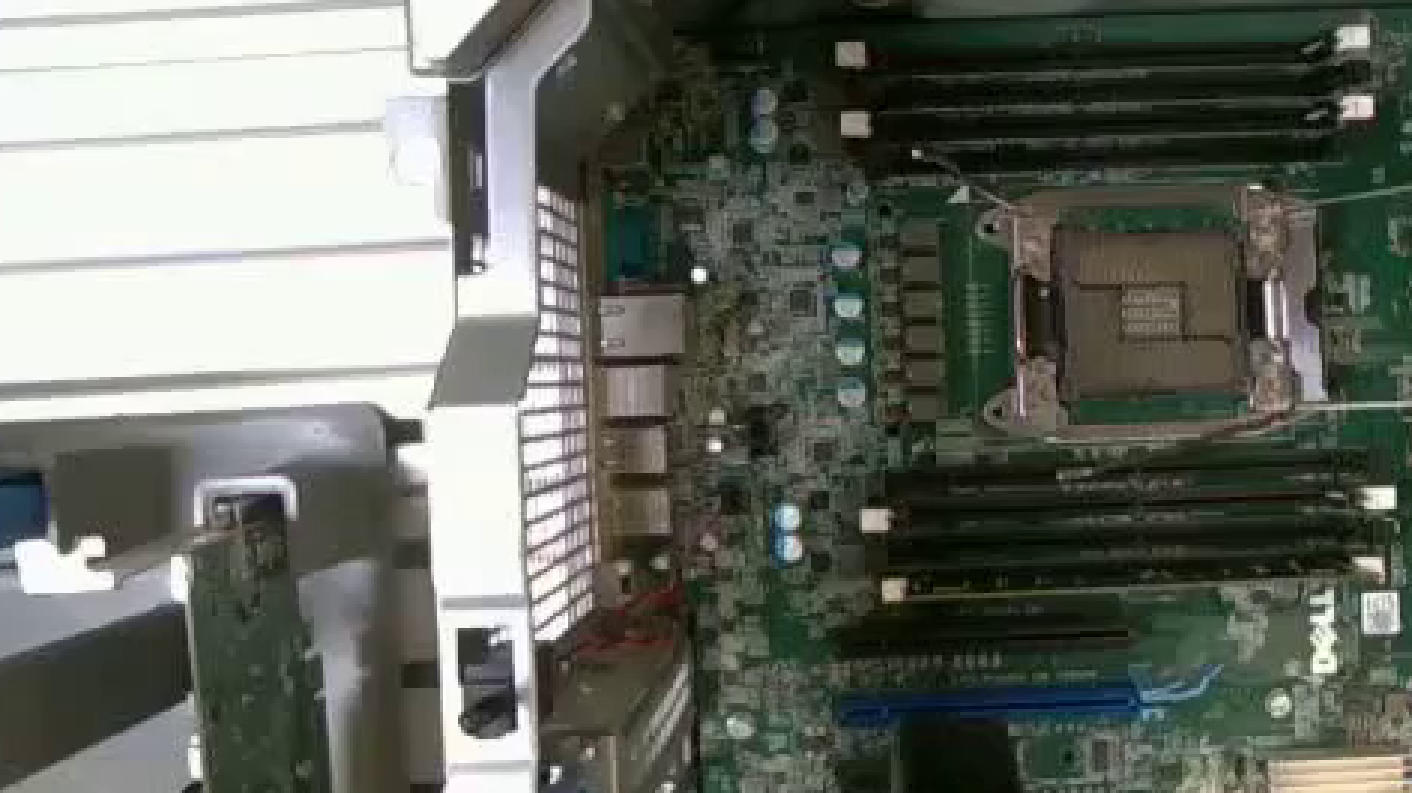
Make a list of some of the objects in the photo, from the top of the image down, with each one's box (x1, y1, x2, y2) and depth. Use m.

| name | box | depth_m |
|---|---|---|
| black RAM slot | [868, 33, 1337, 78] | 0.347 |
| black RAM slot | [847, 63, 1373, 126] | 0.352 |
| black RAM slot | [859, 129, 1343, 180] | 0.353 |
| CPU socket | [978, 186, 1322, 443] | 0.354 |
| black RAM slot | [894, 488, 1376, 536] | 0.351 |
| black RAM slot | [882, 506, 1388, 569] | 0.352 |
| black RAM slot | [882, 530, 1382, 578] | 0.354 |
| black RAM slot | [897, 551, 1358, 601] | 0.354 |
| black RAM slot | [832, 607, 1137, 658] | 0.355 |
| blue PCIe slot | [835, 682, 1143, 730] | 0.350 |

